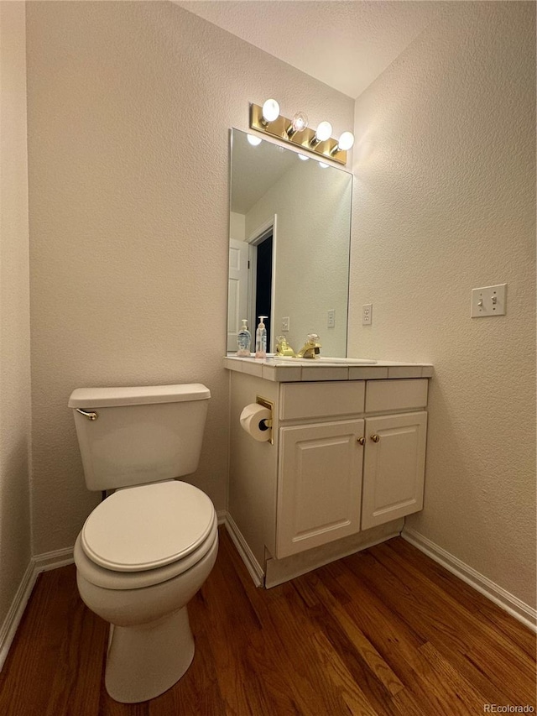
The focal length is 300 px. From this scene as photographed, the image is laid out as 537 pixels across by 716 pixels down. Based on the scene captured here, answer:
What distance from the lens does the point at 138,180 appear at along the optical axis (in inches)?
50.6

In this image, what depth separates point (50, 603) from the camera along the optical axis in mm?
1058

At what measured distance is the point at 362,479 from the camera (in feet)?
3.94

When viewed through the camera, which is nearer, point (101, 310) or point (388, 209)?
point (101, 310)

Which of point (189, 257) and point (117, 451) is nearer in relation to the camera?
point (117, 451)

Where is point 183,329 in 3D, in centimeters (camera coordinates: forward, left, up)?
(140, 40, 13)

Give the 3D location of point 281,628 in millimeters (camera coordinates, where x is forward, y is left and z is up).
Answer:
(977, -43, -891)

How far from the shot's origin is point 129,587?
69 centimetres

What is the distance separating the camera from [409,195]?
56.3 inches

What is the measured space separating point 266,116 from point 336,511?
1.82 metres

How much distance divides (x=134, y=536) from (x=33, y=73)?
1.67 meters

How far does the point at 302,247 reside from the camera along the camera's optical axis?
5.69 feet

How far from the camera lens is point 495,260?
3.58 ft

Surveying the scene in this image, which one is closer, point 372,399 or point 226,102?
point 372,399

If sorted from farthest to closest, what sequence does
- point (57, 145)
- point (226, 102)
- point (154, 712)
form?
1. point (226, 102)
2. point (57, 145)
3. point (154, 712)

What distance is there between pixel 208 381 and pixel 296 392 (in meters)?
0.58

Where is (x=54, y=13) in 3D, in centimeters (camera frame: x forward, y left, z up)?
(114, 82, 133)

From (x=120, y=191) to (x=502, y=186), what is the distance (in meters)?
1.49

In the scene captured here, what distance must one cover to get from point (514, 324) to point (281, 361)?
2.84ft

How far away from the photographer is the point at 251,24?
138 centimetres

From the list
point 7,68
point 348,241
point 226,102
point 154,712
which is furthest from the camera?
point 348,241

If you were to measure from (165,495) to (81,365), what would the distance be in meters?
0.65

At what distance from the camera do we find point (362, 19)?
1341 mm
